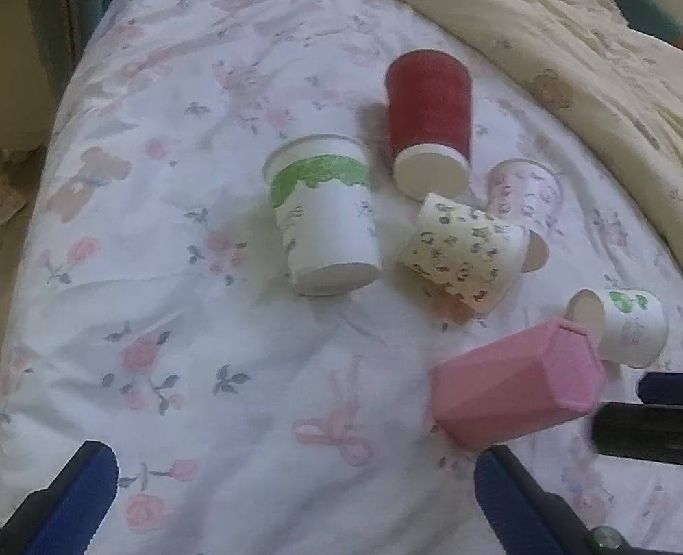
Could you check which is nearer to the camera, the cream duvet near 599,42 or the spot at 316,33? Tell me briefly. the spot at 316,33
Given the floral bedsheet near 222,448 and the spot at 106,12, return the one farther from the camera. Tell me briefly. The spot at 106,12 is farther.
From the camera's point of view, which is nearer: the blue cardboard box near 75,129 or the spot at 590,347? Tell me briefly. I can't answer that: there isn't a blue cardboard box in the photo.
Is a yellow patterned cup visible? Yes.
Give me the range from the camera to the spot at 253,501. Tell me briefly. Approximately 0.193 m.
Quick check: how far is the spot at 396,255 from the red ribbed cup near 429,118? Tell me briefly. About 0.118 m apart.
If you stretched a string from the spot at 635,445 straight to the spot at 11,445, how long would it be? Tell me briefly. I'd say 0.282 m.
